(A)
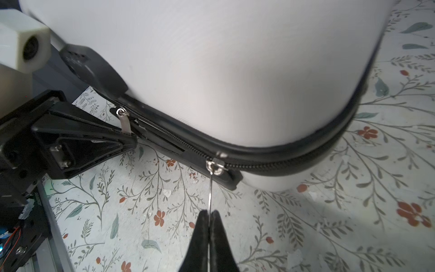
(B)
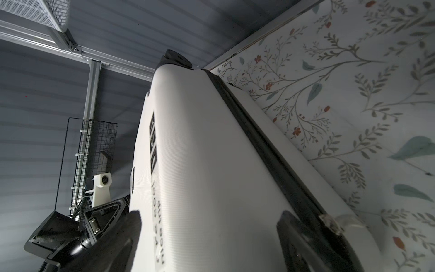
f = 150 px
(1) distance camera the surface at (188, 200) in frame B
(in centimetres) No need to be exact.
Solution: 11cm
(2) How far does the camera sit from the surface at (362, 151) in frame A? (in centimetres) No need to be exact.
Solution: 16cm
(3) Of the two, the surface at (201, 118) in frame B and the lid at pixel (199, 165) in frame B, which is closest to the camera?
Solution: the lid at pixel (199, 165) in frame B
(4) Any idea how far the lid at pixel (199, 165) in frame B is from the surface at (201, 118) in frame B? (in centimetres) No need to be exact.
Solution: 6cm
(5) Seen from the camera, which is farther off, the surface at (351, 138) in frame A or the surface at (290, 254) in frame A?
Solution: the surface at (351, 138) in frame A
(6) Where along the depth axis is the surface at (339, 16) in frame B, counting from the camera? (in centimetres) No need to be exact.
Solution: 21cm
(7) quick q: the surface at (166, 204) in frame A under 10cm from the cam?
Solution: no
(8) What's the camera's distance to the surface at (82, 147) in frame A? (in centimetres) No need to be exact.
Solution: 17cm
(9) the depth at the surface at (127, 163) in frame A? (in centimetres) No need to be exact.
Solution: 27cm
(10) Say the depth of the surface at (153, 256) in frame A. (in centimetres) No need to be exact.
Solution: 18cm
